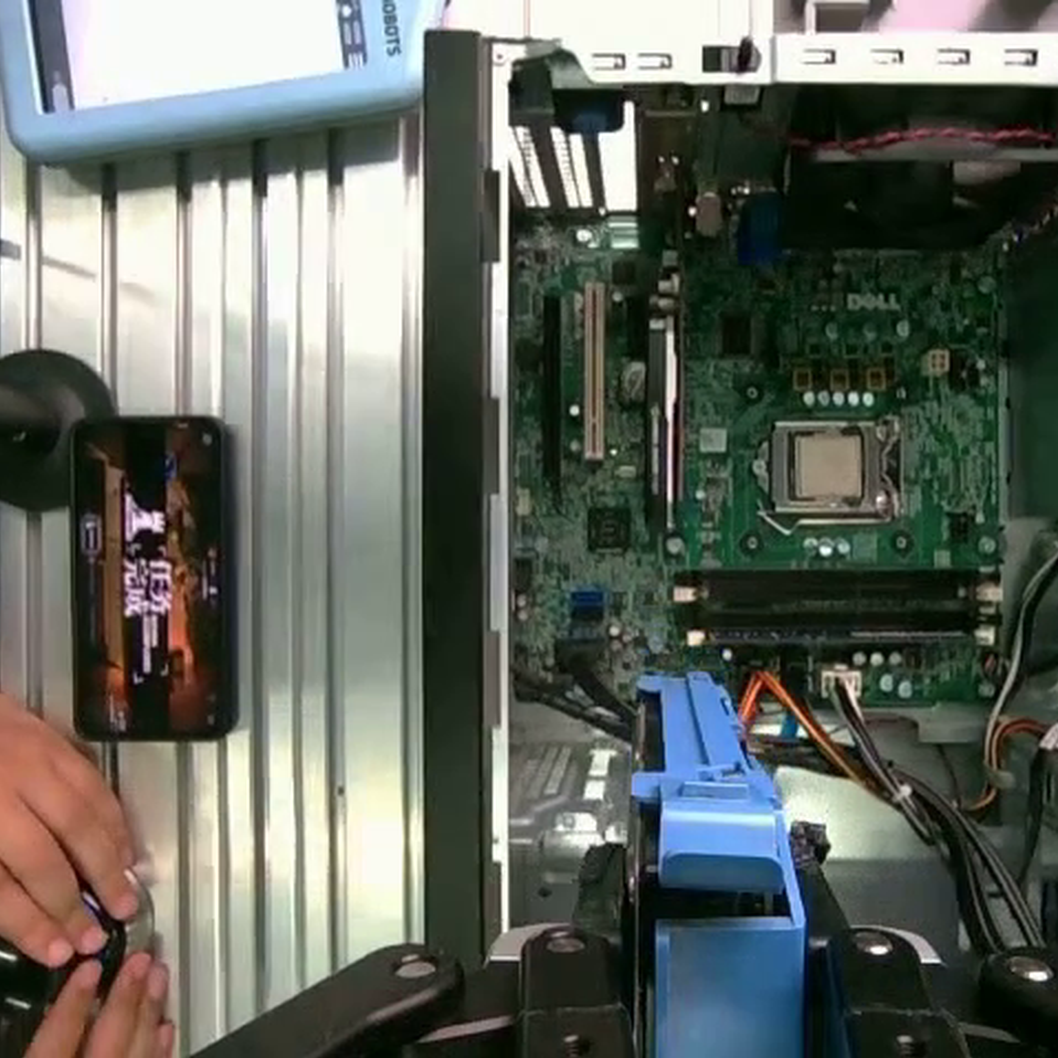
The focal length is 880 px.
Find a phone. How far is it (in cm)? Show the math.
Position in the image: (151, 553)
Edges: (152, 418), (155, 738)
Size in the image = √((155 − 152)² + (738 − 418)²) = 320 px
Real size ≈ 16.3 cm
Distance = focal length × real size / size in the image = 880 × 16.3 / 320 = 44.8 cm
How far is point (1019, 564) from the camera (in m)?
0.448
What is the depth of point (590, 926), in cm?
12.0
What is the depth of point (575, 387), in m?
0.434
